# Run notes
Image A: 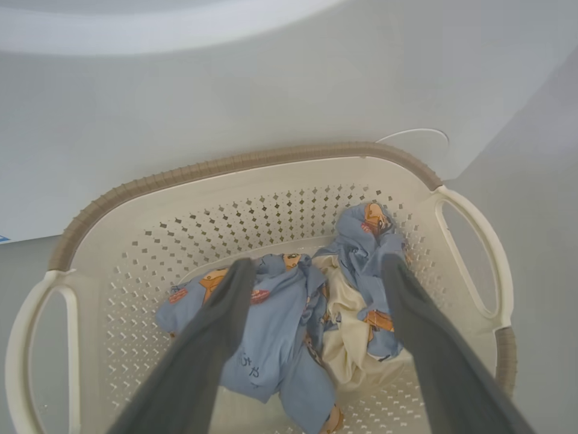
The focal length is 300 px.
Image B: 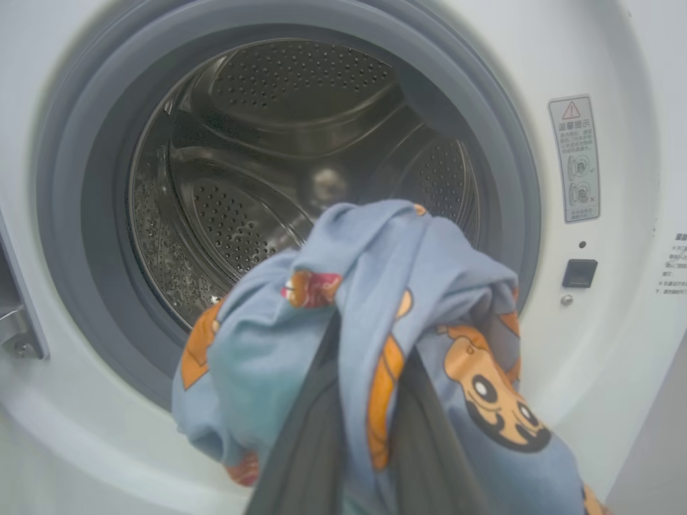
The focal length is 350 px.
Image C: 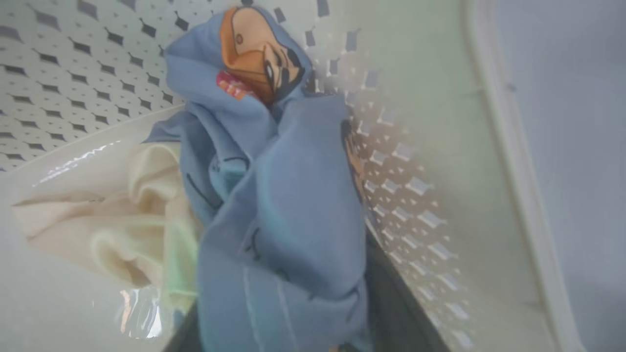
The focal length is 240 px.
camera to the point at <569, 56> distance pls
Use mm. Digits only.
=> 229
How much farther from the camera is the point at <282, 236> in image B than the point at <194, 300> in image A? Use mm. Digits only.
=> 332
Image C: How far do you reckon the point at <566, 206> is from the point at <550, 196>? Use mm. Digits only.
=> 27
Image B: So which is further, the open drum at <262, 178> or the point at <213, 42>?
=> open drum at <262, 178>
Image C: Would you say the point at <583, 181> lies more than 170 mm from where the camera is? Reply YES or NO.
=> YES
